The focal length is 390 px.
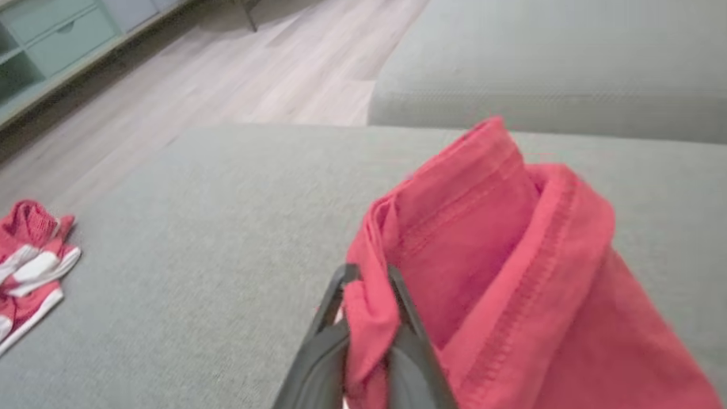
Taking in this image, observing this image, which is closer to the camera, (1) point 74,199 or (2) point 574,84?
(2) point 574,84

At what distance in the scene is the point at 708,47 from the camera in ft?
1.419

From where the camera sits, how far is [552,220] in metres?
0.123

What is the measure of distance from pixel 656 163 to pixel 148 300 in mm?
427

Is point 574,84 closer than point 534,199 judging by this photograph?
No

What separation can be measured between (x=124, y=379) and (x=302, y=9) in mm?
2099

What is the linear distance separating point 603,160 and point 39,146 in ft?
6.898

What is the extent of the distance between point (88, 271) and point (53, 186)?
1299 mm

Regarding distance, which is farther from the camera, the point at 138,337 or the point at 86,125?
the point at 86,125

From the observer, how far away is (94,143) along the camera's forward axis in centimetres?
153.5

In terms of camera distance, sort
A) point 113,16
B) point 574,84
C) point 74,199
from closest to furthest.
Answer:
point 574,84 → point 74,199 → point 113,16

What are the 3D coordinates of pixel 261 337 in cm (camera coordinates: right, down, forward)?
(-7.1, 9.3, 26.5)

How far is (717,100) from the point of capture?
1.314 ft

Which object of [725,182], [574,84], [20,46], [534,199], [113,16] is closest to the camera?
[534,199]

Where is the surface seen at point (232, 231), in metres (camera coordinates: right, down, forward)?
(-0.120, 0.025, 0.358)

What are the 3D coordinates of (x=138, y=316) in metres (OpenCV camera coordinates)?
(-0.186, 0.092, 0.312)

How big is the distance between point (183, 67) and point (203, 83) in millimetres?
304

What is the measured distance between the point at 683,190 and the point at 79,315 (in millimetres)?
498

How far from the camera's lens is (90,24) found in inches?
72.20

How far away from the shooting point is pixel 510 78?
498 millimetres

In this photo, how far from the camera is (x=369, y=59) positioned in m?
1.458

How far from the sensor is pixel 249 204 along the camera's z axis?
38.5cm

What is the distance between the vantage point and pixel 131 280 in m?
0.348
